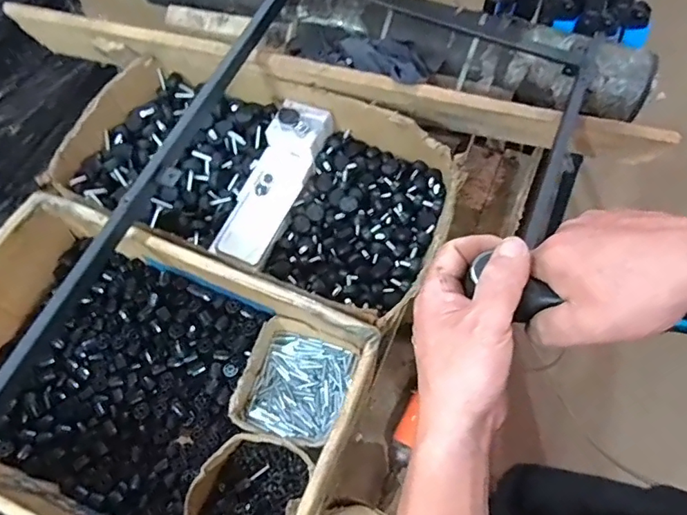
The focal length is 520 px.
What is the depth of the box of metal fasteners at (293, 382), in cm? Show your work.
Opposite edges: (303, 323), (255, 432)
Real span: about 16.7 cm
Span in pixels = sqrt((303 - 255)^2 + (432 - 323)^2) = 119 px
Distance = focal length * real span / span in pixels = 520 * 16.7 / 119 = 73.0 cm
